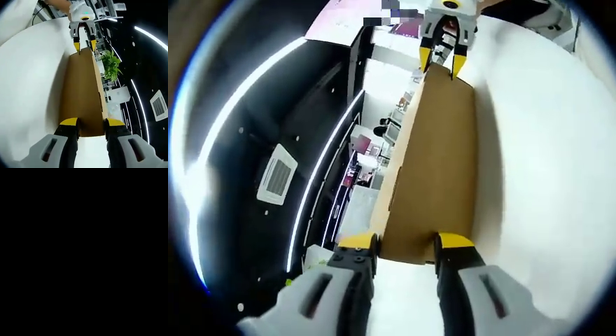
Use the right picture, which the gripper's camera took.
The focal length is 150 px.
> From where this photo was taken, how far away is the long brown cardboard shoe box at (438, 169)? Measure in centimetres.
The depth is 14.1 cm.
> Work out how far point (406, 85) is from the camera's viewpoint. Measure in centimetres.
I'd say 440.9 cm.
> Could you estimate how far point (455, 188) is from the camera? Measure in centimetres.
Somewhere near 14.3 cm.
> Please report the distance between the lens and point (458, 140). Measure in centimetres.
It's 16.7 cm away.
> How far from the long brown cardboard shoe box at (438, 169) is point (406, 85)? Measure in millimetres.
The distance is about 5127 mm.
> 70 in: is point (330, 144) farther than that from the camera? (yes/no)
yes
